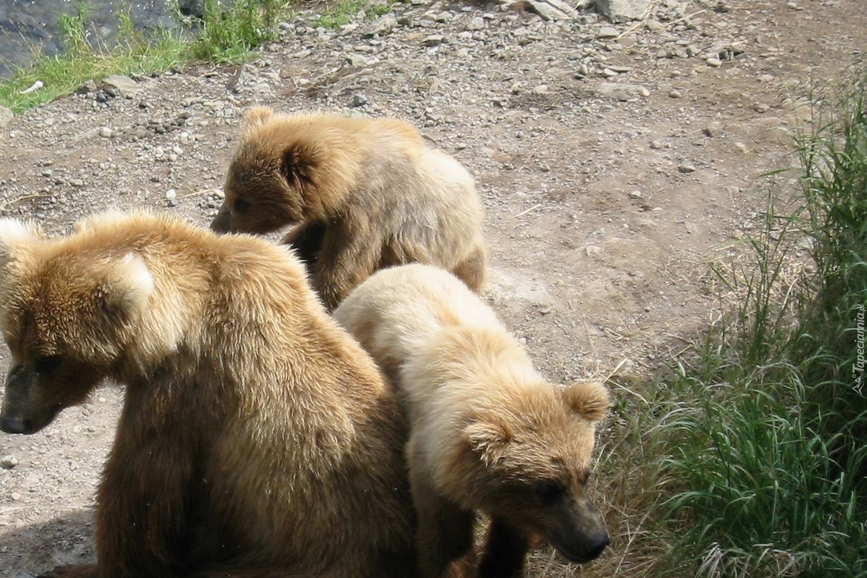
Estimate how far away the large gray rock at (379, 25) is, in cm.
1060.2
